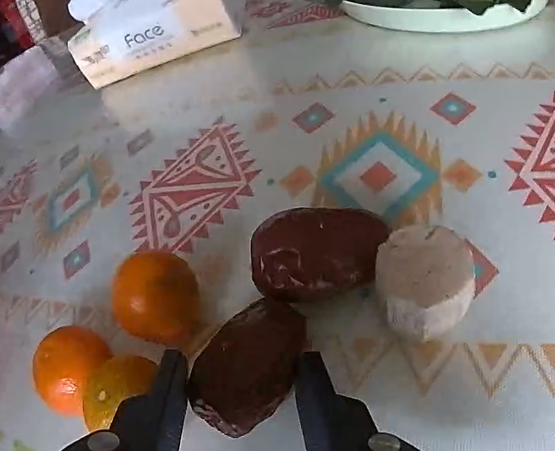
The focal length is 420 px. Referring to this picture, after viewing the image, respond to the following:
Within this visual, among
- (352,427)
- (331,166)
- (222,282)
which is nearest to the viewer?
(352,427)

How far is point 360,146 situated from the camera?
7.30 inches

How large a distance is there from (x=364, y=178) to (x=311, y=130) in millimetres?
45

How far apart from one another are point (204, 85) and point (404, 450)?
0.834 feet

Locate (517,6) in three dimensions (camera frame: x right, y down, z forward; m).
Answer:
(0.133, -0.120, 0.180)

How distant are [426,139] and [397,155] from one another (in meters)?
0.016

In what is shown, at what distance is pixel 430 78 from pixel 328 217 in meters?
0.119

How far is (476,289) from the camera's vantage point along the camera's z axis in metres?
0.127

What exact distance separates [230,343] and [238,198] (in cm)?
8.8

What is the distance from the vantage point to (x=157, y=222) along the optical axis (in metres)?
0.199

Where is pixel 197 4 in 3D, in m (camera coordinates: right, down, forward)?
(-0.055, -0.163, 0.274)

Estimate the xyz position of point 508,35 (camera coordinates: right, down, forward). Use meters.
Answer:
(0.142, -0.116, 0.208)

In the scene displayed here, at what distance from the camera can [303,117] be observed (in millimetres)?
213

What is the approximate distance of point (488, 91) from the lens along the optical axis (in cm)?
18.3

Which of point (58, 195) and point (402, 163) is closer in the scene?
point (402, 163)

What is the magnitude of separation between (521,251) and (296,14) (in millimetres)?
254

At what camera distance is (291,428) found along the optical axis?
0.388 feet

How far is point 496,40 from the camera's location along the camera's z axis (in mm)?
208

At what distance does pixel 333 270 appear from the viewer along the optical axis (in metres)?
0.127

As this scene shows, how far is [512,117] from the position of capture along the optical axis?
0.551 ft

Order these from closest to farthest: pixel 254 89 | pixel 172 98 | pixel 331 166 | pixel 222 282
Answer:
pixel 222 282 → pixel 331 166 → pixel 254 89 → pixel 172 98

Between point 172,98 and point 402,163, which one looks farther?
point 172,98
